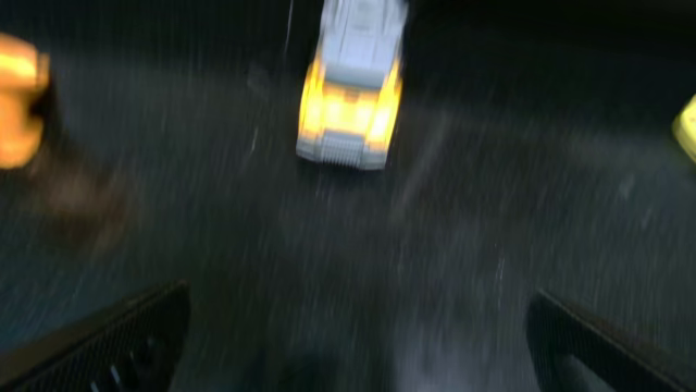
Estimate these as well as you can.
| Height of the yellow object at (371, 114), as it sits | 57 millimetres |
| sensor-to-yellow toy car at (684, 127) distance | 274 millimetres |
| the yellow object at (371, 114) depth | 199 millimetres |
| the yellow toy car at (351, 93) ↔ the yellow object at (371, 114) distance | 17 millimetres |
